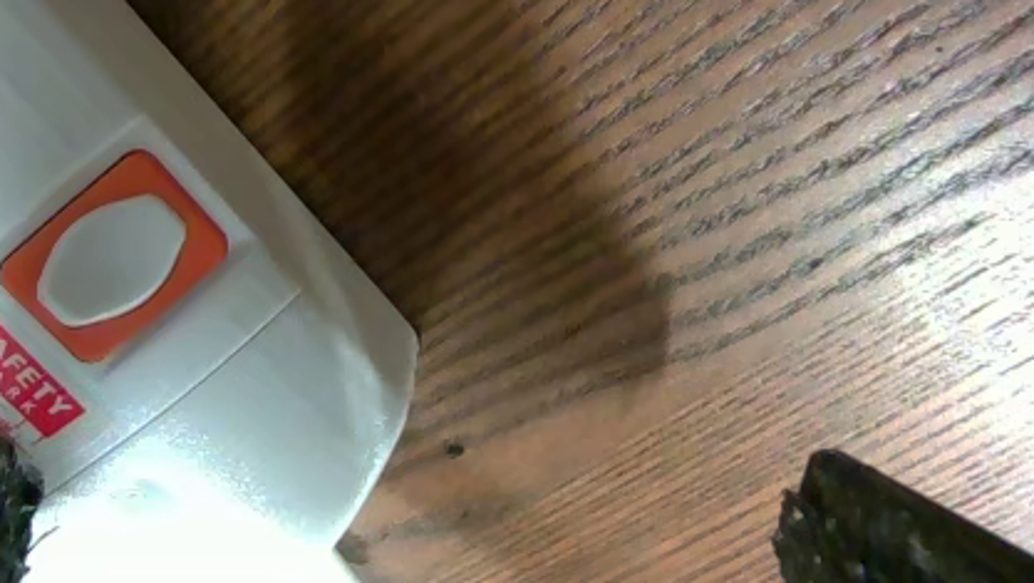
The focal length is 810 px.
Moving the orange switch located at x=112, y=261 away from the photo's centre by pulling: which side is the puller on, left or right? left
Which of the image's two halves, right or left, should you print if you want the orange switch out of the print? right
